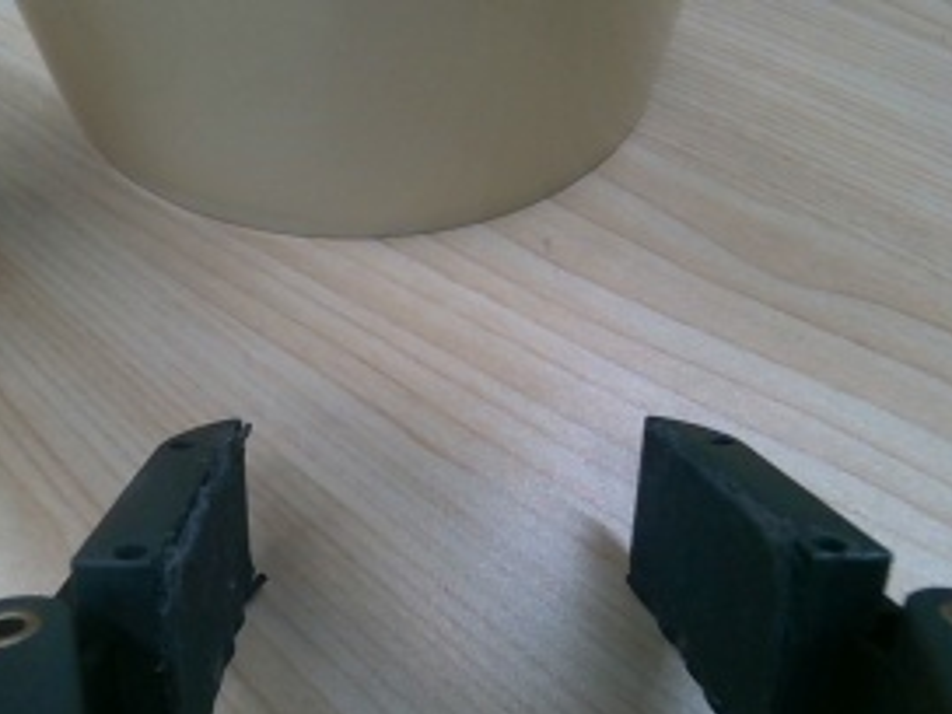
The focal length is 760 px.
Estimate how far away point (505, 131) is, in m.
0.129
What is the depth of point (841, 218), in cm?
14.6
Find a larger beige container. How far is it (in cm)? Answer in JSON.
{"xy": [348, 117], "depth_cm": 12.1}
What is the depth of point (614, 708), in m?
0.099
